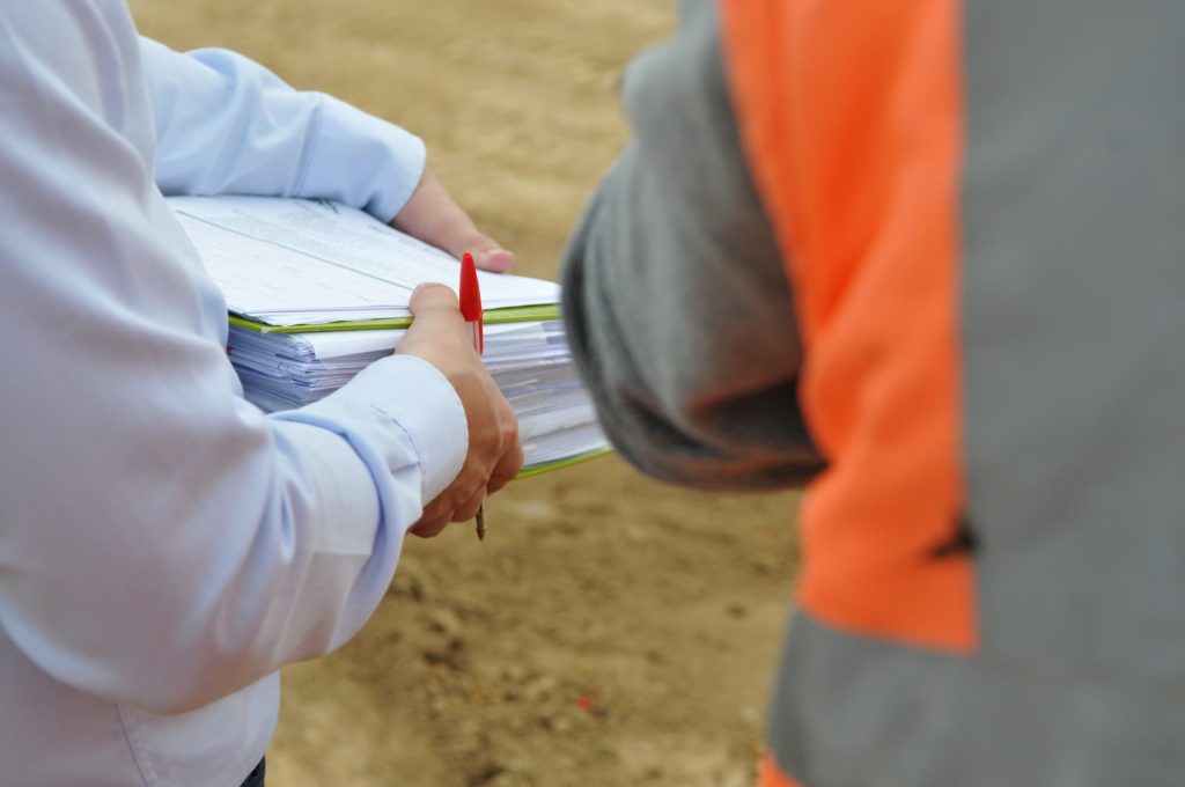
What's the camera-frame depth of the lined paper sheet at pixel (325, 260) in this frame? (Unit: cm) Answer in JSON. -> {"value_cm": 105.4}
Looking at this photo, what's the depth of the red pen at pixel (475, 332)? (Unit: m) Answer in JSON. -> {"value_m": 1.022}
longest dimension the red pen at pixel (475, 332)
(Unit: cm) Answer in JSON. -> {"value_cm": 14.5}
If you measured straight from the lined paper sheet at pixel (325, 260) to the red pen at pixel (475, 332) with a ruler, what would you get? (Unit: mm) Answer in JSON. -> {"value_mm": 94}
